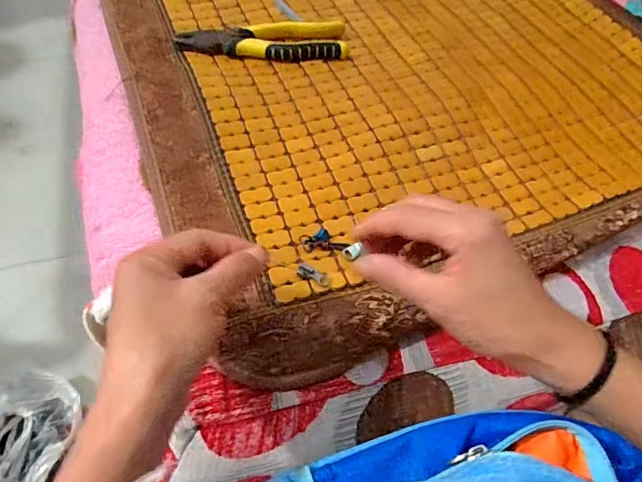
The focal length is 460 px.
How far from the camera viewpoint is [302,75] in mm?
509

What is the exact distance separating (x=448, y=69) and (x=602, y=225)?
0.777ft

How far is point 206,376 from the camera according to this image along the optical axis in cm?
32.7

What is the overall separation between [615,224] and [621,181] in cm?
6.1

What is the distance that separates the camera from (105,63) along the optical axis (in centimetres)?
51.1

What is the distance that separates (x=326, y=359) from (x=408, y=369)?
0.066 meters

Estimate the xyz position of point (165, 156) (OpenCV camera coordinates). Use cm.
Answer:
(-14.2, -7.7, 42.6)

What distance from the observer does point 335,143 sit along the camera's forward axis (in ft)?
1.485

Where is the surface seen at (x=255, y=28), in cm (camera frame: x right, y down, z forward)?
(-7.6, -24.8, 54.1)

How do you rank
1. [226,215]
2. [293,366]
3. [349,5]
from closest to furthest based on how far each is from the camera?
[293,366] → [226,215] → [349,5]

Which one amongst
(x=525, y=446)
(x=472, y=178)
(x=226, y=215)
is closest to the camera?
(x=525, y=446)

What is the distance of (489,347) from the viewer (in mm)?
241

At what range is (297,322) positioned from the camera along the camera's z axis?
1.119 feet

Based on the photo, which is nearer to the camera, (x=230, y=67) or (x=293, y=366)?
(x=293, y=366)

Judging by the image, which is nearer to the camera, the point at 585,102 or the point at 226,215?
the point at 226,215

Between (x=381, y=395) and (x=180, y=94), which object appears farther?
(x=180, y=94)

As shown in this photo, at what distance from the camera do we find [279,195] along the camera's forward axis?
16.33 inches

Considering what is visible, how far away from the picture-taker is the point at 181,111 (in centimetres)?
45.2

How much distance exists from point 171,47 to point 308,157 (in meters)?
0.218

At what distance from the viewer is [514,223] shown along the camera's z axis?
1.365 feet

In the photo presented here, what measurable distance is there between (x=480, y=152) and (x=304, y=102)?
0.187 meters

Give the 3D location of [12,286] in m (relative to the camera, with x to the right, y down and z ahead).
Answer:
(-0.543, 0.080, 0.819)

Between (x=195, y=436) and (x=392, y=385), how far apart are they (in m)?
0.143
